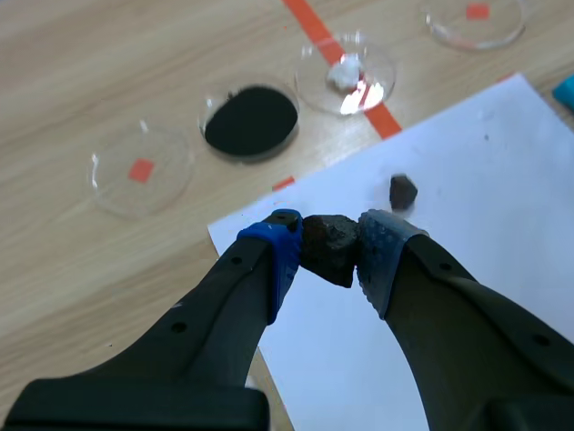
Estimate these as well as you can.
<question>Please report the distance between the lens and pixel (111, 286). (Unit: inches)</question>
<answer>10.7</answer>
<question>Please report the distance between the lens and pixel (480, 232). (Unit: inches)</question>
<answer>10.3</answer>
<question>Please report the distance between the lens and pixel (271, 190). (Unit: inches)</question>
<answer>11.4</answer>
<question>Please report the distance between the lens and pixel (140, 372). (Unit: inches)</question>
<answer>2.6</answer>
